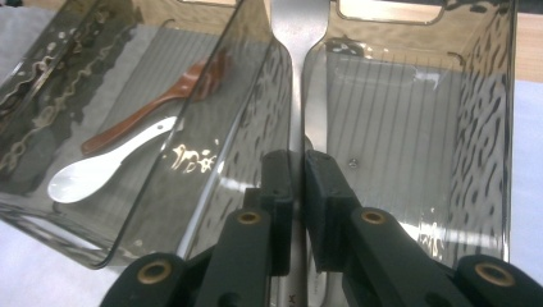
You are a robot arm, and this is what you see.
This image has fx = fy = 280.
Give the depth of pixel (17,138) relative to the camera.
Estimated at 25.9 cm.

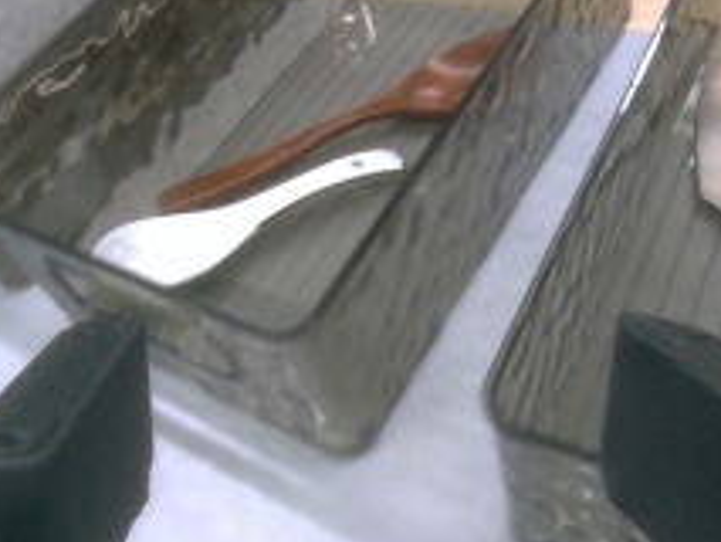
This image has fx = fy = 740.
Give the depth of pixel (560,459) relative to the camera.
Estimated at 15.6 cm.

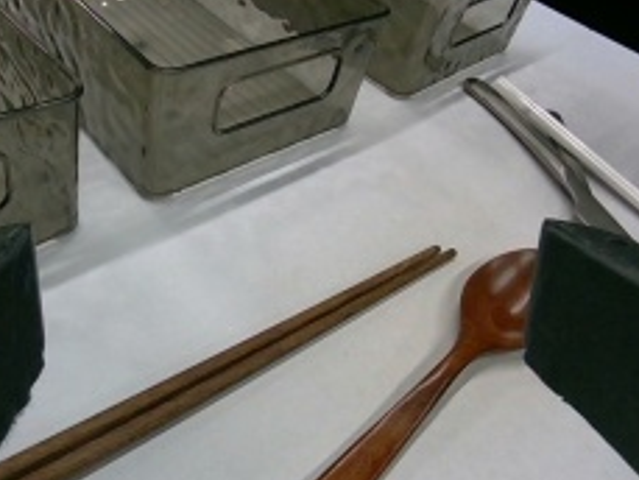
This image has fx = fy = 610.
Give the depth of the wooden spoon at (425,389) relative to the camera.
Estimated at 25.4 cm.

